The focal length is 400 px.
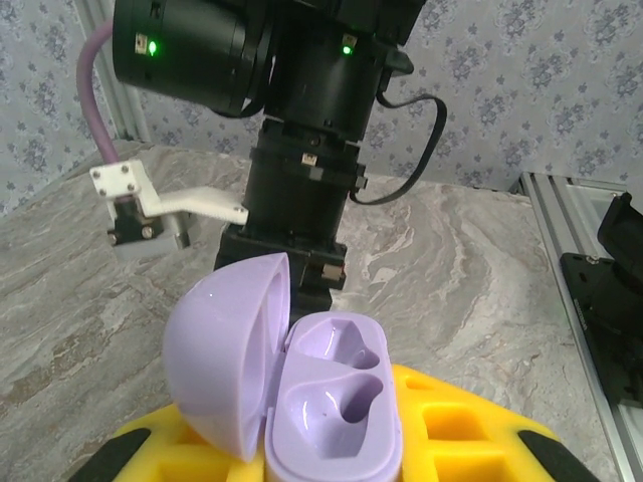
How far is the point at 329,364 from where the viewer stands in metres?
0.069

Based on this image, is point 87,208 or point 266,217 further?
point 87,208

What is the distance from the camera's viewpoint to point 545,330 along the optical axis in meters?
0.406

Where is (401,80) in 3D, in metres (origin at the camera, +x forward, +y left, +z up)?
(0.610, -0.127, 0.249)

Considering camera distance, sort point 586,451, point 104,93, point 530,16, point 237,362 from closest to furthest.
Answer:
1. point 237,362
2. point 586,451
3. point 530,16
4. point 104,93

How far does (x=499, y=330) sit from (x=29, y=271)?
525mm

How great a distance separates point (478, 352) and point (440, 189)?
0.964 feet

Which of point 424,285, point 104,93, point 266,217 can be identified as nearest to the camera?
point 266,217

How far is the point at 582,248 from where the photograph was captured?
0.512 meters

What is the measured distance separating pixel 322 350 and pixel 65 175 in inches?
27.59

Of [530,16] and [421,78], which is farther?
[421,78]

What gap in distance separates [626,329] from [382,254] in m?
0.254

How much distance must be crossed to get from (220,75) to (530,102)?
57.0cm

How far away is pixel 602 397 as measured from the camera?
13.82 inches

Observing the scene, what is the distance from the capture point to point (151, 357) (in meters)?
0.368

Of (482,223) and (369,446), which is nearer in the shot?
(369,446)

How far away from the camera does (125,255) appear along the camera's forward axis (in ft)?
0.628

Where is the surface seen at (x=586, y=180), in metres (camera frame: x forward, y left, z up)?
(0.640, -0.437, 0.100)

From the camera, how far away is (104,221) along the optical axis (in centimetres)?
52.5

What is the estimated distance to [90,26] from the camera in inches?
25.44

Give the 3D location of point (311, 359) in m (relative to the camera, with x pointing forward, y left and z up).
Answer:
(0.070, 0.001, -0.021)

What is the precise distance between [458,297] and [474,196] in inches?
8.65

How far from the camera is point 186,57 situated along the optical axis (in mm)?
164
